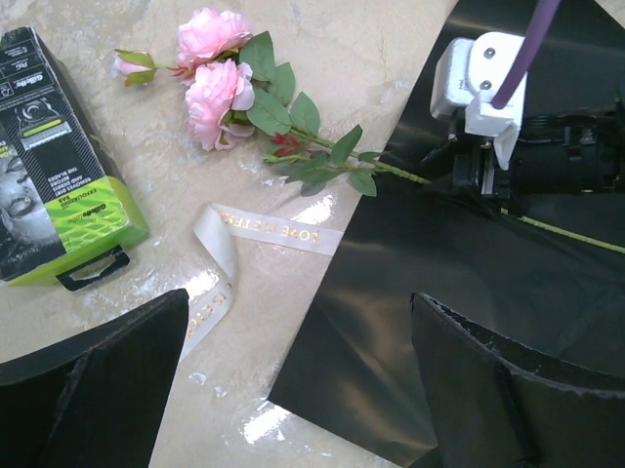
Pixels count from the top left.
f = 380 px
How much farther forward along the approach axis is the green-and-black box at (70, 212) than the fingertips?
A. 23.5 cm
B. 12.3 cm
B

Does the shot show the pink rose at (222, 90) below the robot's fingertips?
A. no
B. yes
A

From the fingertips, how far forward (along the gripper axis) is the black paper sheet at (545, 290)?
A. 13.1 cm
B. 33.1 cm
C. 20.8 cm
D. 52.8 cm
A

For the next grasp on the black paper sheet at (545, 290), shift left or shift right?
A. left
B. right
B

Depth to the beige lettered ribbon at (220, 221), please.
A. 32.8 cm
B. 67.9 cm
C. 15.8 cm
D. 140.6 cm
A

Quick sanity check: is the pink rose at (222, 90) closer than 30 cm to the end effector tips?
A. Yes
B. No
A

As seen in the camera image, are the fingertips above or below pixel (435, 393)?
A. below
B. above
B

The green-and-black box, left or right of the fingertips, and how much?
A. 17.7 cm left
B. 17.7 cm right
A

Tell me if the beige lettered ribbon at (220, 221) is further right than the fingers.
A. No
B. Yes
A

